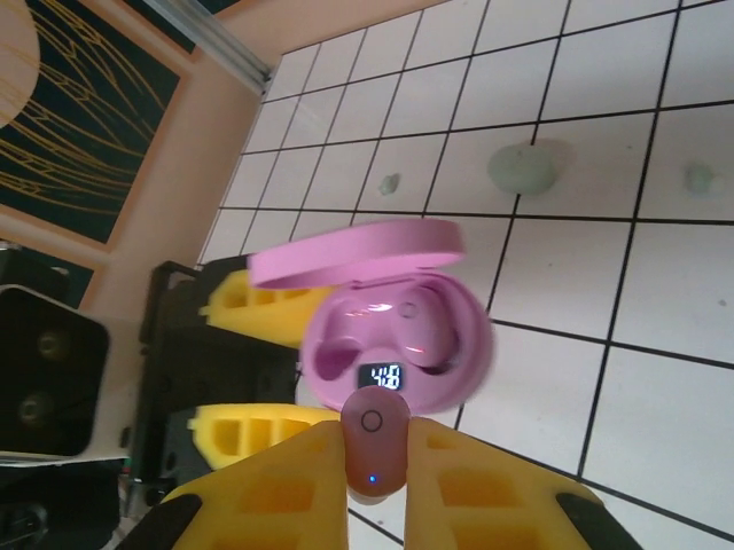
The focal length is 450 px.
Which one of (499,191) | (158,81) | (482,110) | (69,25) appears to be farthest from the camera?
(158,81)

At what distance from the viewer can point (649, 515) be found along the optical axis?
28.6cm

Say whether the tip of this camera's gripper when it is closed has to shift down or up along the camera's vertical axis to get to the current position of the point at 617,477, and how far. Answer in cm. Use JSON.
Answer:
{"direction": "down", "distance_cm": 9.9}

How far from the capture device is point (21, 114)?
609 mm

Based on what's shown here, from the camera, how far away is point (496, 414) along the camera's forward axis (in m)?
0.366

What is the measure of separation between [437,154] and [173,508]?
48.2 centimetres

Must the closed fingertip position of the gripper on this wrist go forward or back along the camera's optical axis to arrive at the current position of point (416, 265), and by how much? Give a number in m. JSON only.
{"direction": "forward", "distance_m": 0.018}

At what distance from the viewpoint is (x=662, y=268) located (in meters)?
0.329

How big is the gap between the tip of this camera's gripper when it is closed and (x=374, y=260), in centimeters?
3.9

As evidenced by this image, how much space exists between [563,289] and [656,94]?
182 millimetres

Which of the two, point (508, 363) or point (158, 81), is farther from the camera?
point (158, 81)

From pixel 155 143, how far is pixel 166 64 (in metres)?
0.133

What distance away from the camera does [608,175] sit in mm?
377

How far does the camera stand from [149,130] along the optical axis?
28.77 inches

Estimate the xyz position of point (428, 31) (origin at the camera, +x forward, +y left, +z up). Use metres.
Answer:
(0.581, -0.080, 0.321)

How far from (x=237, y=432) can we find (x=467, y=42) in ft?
1.750

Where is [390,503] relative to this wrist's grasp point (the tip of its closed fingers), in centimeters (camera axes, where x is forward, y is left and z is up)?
(30.1, -1.9, -16.1)

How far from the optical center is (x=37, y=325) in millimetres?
139

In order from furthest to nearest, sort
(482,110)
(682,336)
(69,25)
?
(69,25) > (482,110) > (682,336)

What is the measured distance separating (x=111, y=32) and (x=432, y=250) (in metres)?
0.794

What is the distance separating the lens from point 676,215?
335mm

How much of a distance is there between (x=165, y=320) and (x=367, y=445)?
0.112 metres

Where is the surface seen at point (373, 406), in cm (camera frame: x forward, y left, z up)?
(8.8, -0.1, -2.4)

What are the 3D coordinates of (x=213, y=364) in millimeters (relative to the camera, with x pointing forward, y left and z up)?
(176, 60, -33)

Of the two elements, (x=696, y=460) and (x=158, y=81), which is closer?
(x=696, y=460)

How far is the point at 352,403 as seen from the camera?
8.9cm

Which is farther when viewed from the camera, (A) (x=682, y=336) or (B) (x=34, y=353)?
(A) (x=682, y=336)
